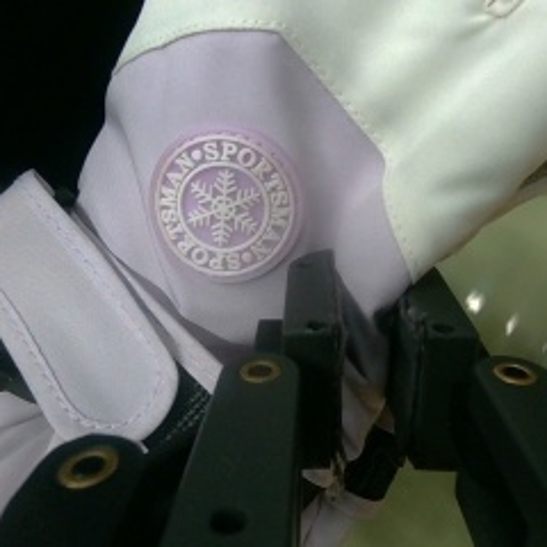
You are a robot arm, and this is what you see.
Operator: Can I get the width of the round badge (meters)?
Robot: roughly 0.027 metres
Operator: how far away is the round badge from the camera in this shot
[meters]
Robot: roughly 0.091 metres
